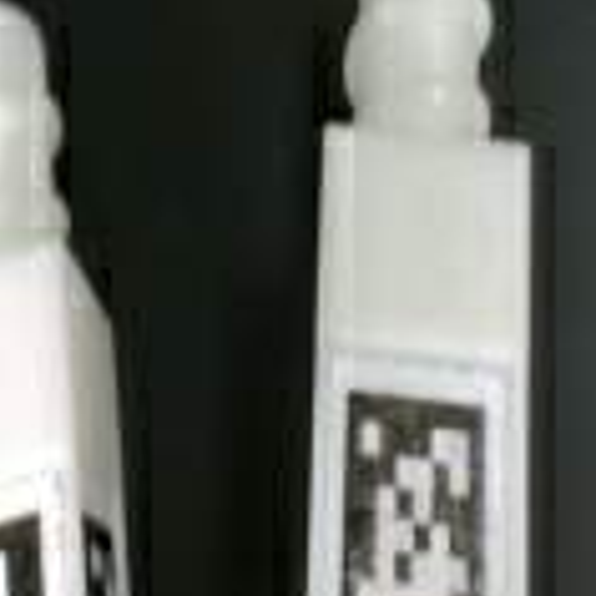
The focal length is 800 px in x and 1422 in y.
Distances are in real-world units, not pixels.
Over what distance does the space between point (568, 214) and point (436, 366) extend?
4.8 cm

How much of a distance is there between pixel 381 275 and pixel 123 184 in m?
0.056

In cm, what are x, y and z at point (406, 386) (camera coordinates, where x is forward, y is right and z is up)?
(11.2, 1.5, -0.7)

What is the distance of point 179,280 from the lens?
14.5 centimetres

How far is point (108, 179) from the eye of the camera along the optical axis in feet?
0.484

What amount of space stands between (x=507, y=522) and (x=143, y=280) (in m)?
0.070

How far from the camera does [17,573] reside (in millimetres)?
109

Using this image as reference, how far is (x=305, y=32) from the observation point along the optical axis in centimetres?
15.1

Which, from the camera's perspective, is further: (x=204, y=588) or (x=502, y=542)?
(x=204, y=588)

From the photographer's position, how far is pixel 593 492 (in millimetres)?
140

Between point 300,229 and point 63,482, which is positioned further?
point 300,229

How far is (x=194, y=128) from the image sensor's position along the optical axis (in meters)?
0.149

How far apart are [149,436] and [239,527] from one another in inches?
0.73

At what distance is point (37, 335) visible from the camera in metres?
0.113

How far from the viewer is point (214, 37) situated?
15.1 centimetres

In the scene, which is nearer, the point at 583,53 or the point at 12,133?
the point at 12,133

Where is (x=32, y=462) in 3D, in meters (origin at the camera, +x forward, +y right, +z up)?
(0.111, -0.037, -0.013)

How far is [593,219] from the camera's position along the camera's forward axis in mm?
146

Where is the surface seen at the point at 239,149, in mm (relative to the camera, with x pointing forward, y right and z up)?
(148, -11, 15)

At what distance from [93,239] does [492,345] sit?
73mm

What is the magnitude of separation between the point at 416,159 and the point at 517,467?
29mm
